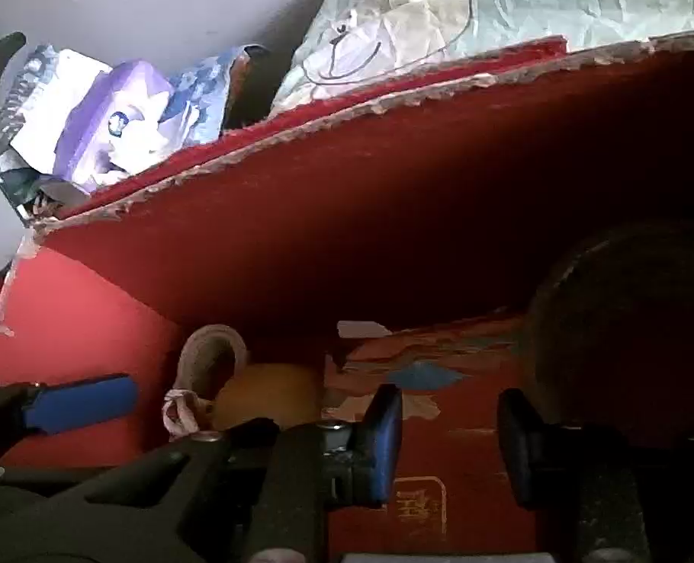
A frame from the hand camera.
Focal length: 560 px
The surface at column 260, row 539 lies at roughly 64 mm from the camera.
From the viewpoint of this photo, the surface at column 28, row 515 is 63 mm away.
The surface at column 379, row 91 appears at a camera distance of 144 mm.
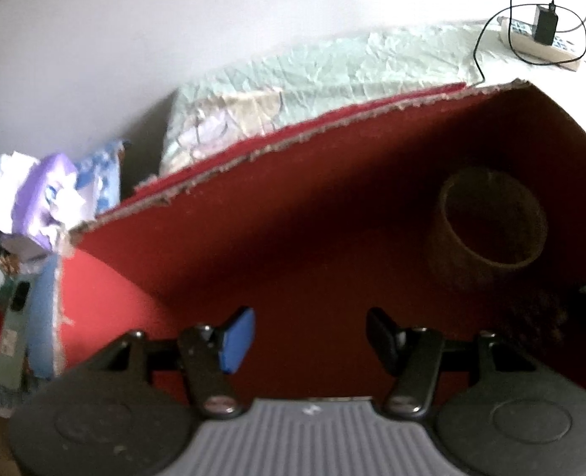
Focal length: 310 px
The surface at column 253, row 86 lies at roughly 413 mm from the camera.
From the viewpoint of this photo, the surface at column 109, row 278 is 168 mm away.
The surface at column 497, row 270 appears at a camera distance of 156 mm.
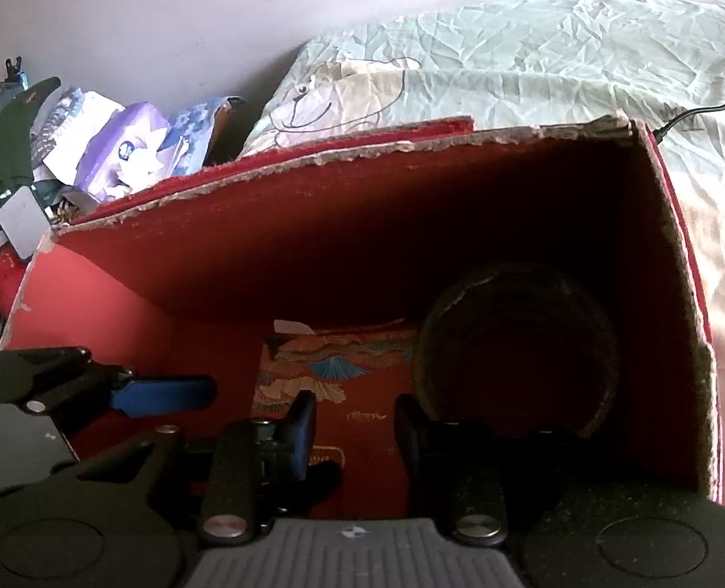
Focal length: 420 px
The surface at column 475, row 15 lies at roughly 384 mm from the camera.
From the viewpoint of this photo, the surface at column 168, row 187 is 165 mm away.
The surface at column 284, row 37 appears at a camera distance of 500 mm.
